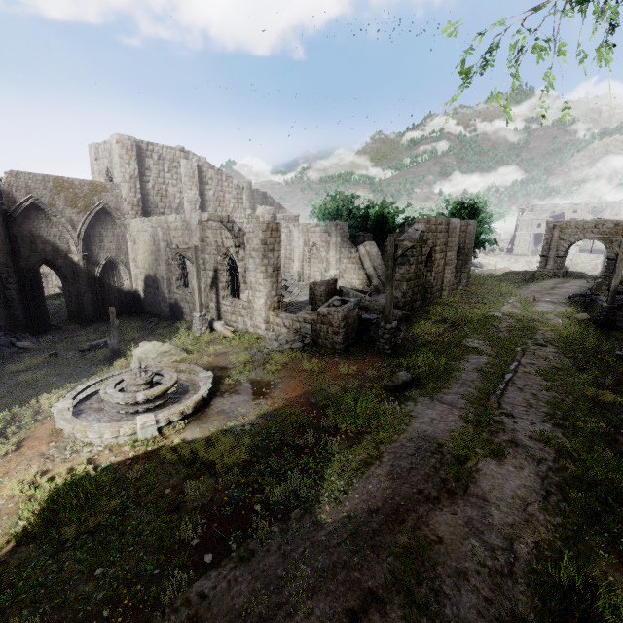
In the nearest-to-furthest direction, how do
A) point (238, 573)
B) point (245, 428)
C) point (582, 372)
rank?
point (238, 573)
point (245, 428)
point (582, 372)

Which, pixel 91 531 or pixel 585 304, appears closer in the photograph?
pixel 91 531

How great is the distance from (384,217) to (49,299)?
38.7 meters

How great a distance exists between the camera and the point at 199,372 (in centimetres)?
1070

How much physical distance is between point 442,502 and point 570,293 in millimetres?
26641

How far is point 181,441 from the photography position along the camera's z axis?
757 cm

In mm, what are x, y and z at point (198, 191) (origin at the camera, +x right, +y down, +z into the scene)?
(-10188, -10800, 27984)

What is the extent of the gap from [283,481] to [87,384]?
740 cm

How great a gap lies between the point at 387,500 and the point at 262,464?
2727 millimetres

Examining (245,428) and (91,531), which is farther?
(245,428)

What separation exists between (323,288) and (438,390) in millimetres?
10975

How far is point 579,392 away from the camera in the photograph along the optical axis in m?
9.66

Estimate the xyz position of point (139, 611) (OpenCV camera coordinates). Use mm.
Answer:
(-2379, 4158, 4312)

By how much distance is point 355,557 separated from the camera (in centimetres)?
493

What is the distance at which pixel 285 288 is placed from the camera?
1031 inches

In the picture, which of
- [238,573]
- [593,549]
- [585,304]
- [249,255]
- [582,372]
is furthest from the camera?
[585,304]

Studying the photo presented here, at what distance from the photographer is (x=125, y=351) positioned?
49.3ft

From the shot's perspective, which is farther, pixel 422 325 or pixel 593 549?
pixel 422 325

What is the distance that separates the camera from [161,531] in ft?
18.0

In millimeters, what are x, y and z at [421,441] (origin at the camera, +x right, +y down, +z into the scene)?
(2657, 3126, 7492)

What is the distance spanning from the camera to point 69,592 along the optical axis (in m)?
4.56

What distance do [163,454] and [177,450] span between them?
313 millimetres

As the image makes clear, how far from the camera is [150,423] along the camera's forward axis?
25.6 ft
